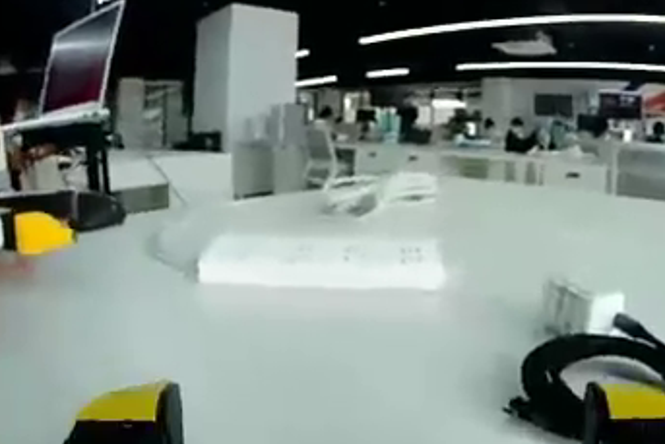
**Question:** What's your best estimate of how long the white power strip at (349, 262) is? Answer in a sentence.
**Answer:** It's 20.4 cm long.

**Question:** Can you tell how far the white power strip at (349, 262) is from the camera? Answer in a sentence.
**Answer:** It's roughly 32.5 cm from the lens.

